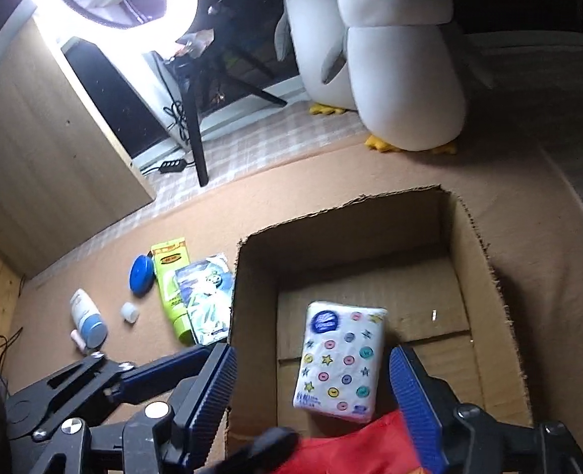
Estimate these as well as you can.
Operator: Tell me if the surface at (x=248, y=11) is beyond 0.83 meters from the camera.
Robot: no
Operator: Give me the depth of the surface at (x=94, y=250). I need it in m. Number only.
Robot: 0.503
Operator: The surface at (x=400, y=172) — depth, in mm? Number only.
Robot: 302
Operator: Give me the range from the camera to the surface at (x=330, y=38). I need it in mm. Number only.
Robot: 302
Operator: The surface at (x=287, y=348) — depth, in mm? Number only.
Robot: 238
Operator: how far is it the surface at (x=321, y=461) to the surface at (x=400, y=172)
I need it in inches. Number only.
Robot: 10.6
